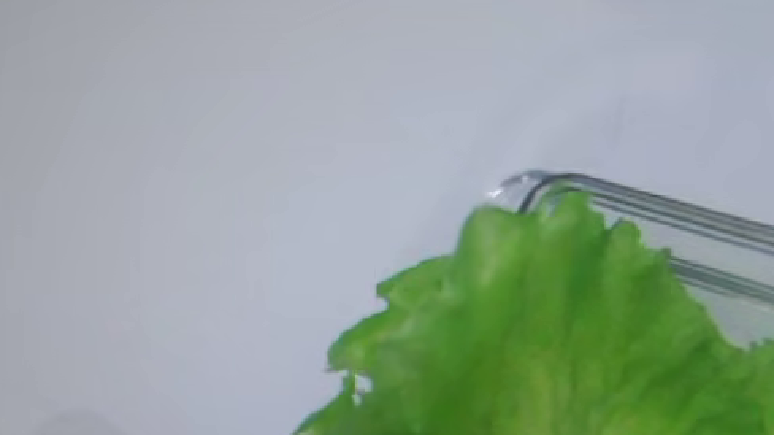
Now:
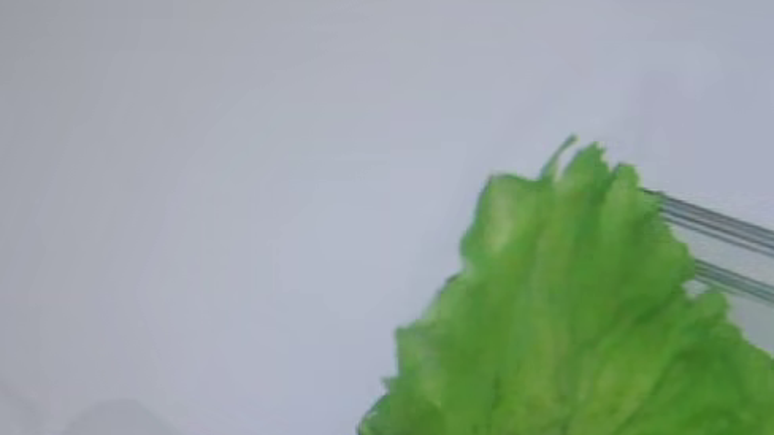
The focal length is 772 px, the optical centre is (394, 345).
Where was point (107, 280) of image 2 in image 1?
[62, 286]
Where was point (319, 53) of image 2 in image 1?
[278, 44]
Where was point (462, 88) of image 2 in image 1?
[423, 76]
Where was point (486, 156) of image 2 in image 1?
[448, 146]
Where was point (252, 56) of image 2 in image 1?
[210, 50]
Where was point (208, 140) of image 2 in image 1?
[165, 138]
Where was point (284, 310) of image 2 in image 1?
[243, 313]
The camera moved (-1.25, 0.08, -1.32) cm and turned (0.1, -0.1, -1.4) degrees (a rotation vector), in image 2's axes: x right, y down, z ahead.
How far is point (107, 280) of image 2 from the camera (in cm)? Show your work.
In image 1: (62, 286)
Lens distortion: small
Corrected for the turn = (62, 286) rotated by (-0.1, 0.1, 1.4) degrees = (65, 279)
Shift in x = 65 - 107 = -42 px
Pixels from centre = 65 - 394 = -329 px
Depth = (focal length * move right - pixels from centre * move ahead) / shift = (772 * (-1.25) - (-329) * (-1.32)) / (-42) = (-965 - 434.28) / (-42) = -1399.28 / (-42) = 33.3 cm
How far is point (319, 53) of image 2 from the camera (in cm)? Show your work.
In image 1: (278, 44)
Lens distortion: small
Corrected for the turn = (278, 44) rotated by (-0.1, 0.1, 1.4) degrees = (287, 43)
Shift in x = 287 - 319 = -32 px
Pixels from centre = 287 - 394 = -107 px
Depth = (focal length * move right - pixels from centre * move ahead) / shift = (772 * (-1.25) - (-107) * (-1.32)) / (-32) = (-965 - 141.24) / (-32) = -1106.24 / (-32) = 34.6 cm
